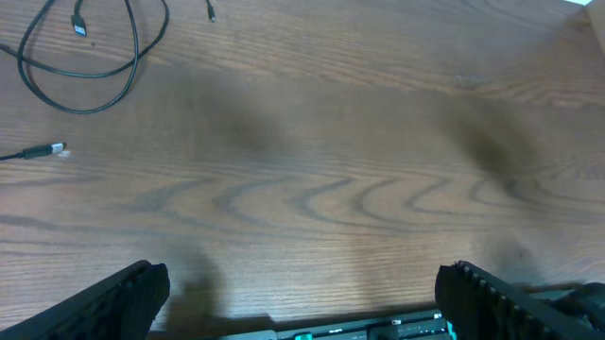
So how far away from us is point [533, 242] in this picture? 56.9 cm.
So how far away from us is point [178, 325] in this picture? 37.5 cm.
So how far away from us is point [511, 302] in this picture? 6.6 cm.
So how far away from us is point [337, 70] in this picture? 55.8 cm.
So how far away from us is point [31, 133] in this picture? 39.0 cm.
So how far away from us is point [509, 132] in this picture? 63.6 cm.
